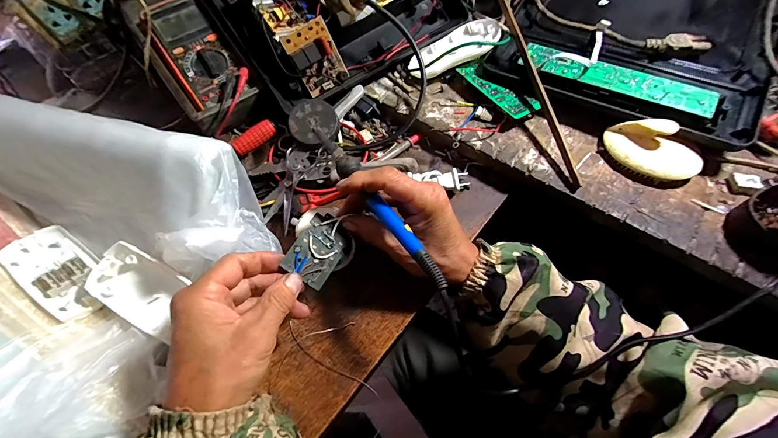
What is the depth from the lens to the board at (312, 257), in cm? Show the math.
Edge pixels: (336, 219), (299, 275)
True size across the line of sight ≈ 6.0 cm
Apparent size = √((336 − 299)² + (275 − 219)²) = 67 px
Focal length ≈ 340 px
Distance = focal length × true size ÷ apparent size = 340 × 6.0 ÷ 67 = 30.4 cm
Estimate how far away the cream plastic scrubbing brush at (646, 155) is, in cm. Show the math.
Edge pixels: (602, 135), (703, 165)
True size across the line of sight ≈ 11.1 cm
Apparent size = √((703 − 602)² + (165 − 135)²) = 105 px
Distance = focal length × true size ÷ apparent size = 340 × 11.1 ÷ 105 = 35.9 cm
